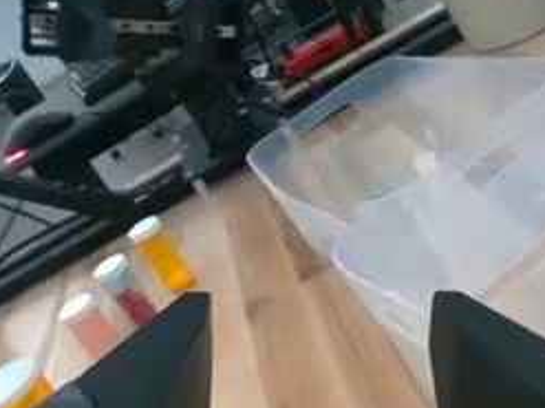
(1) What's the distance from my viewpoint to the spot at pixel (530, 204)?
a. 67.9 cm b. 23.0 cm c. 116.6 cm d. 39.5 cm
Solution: d. 39.5 cm
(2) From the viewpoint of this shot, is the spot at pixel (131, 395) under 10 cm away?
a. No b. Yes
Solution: b. Yes
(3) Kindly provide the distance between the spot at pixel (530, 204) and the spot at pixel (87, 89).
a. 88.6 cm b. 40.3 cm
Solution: a. 88.6 cm
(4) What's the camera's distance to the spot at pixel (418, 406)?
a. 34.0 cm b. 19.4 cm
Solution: a. 34.0 cm
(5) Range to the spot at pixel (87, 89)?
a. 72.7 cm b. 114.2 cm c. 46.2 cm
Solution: b. 114.2 cm
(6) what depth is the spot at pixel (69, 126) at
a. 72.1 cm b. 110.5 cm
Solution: b. 110.5 cm
